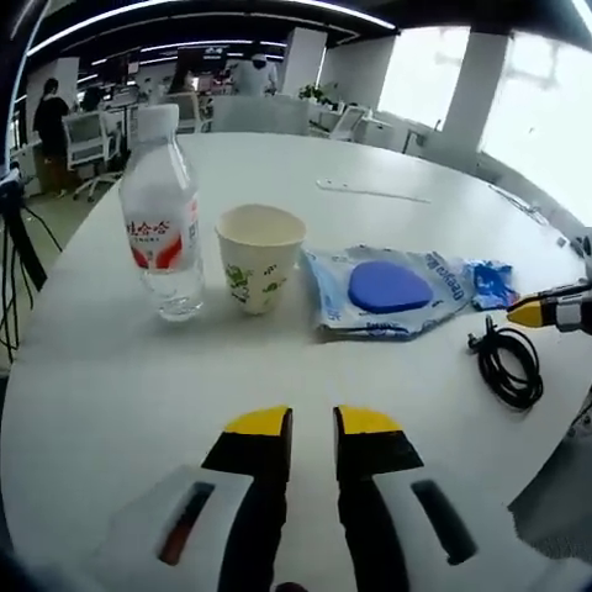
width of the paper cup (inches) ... 2.4
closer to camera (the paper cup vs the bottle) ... bottle
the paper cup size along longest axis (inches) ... 3.4
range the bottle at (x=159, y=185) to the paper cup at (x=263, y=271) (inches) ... 4.0
